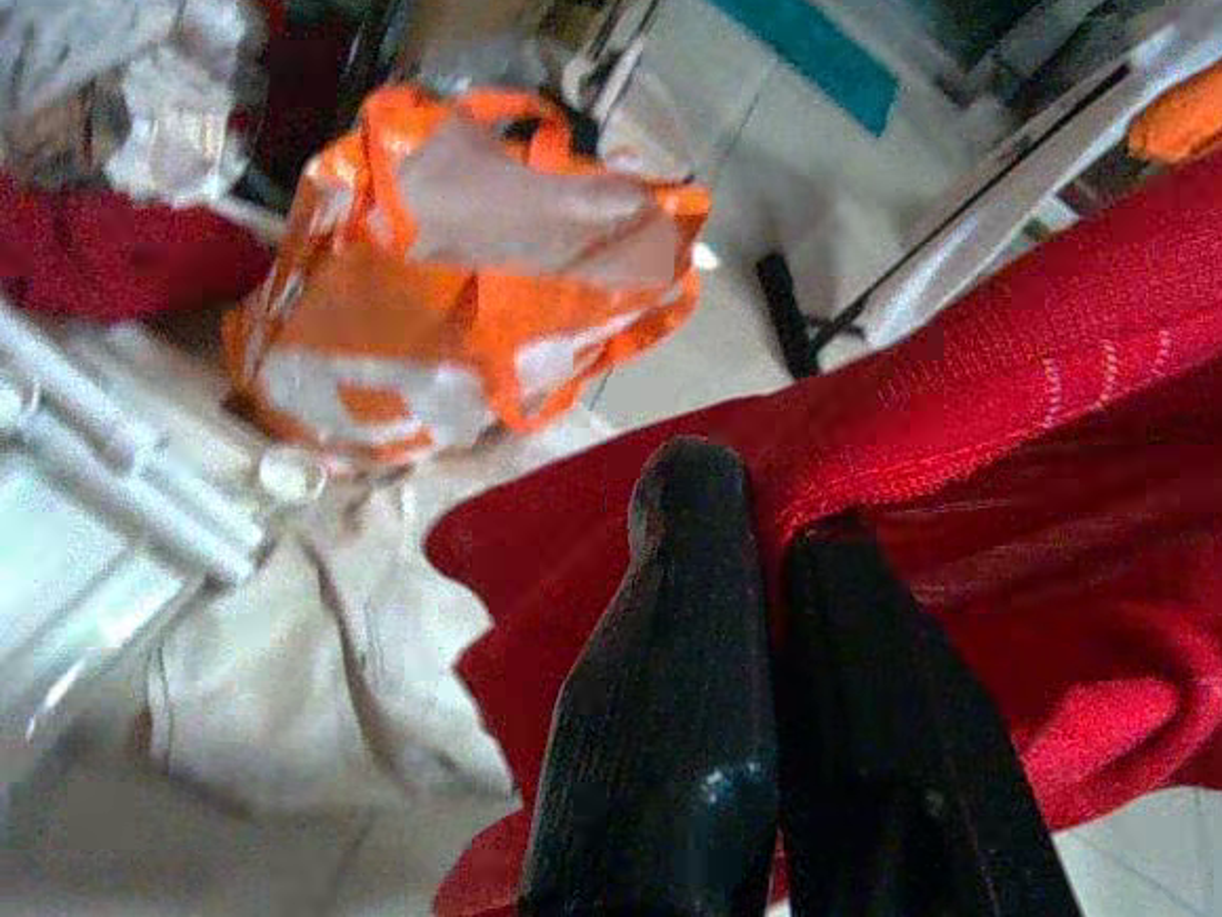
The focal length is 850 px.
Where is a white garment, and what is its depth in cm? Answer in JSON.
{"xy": [306, 690], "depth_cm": 69.8}
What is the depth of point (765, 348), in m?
1.274
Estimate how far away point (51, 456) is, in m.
0.660
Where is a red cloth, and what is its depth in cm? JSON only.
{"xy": [95, 254], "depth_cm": 72.3}
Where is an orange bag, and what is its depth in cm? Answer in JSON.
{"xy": [466, 272], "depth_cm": 62.0}
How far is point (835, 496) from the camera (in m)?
0.082
